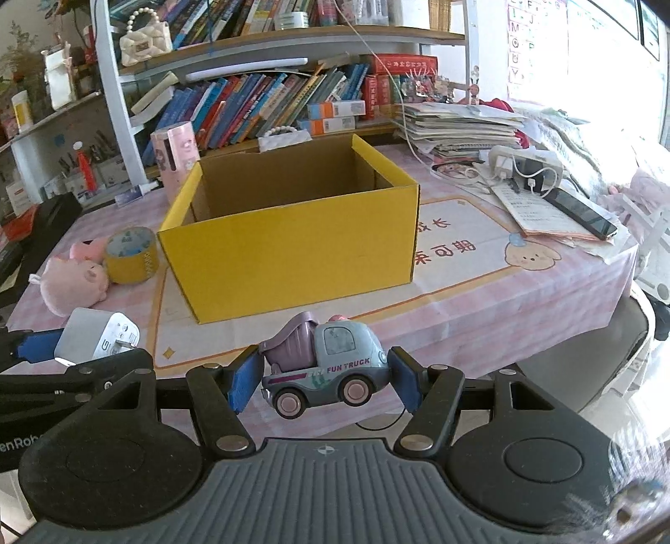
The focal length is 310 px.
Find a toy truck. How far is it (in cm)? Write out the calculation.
Position in the image: (325, 368)
Edge pixels: (271, 371), (383, 349)
Apparent size = √((383 − 271)² + (371 − 349)²) = 114 px
Actual size ≈ 4.6 cm
Distance = focal length × actual size ÷ apparent size = 310 × 4.6 ÷ 114 = 12.5 cm
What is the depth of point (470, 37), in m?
0.60
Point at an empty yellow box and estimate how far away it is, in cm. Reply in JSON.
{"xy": [293, 233], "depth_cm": 27.2}
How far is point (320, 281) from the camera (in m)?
0.31
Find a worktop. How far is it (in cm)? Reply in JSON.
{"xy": [482, 310], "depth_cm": 30.2}
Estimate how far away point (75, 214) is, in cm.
64.5
